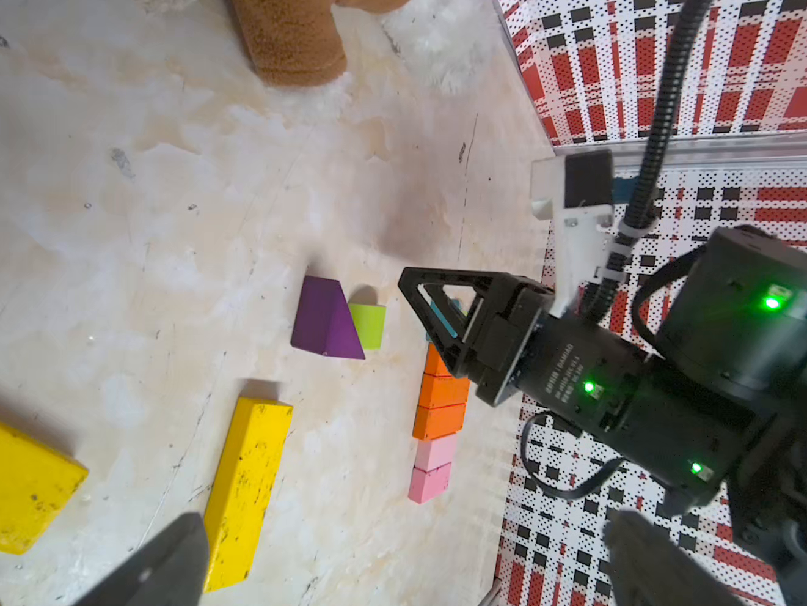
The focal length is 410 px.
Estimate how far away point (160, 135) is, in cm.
17.4
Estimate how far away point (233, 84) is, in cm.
19.8
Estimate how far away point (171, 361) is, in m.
0.190
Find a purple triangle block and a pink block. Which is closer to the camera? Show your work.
Purple triangle block: at (324, 332), depth ≈ 24.1 cm
Pink block: at (429, 482), depth ≈ 40.8 cm
Depths: 24.1 < 40.8
Closer: purple triangle block
